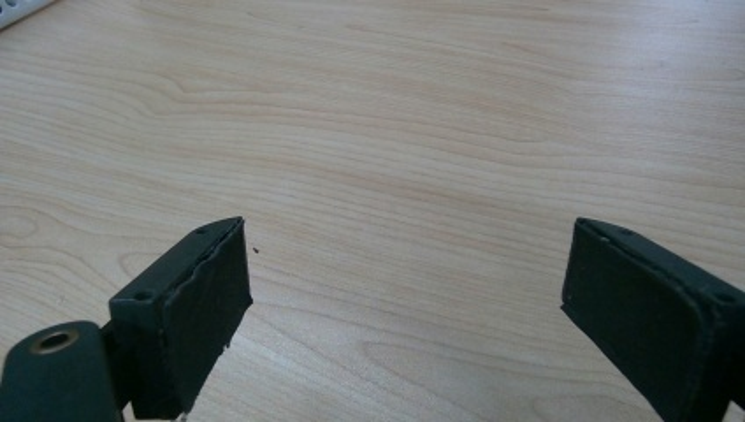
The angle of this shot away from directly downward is 38°.
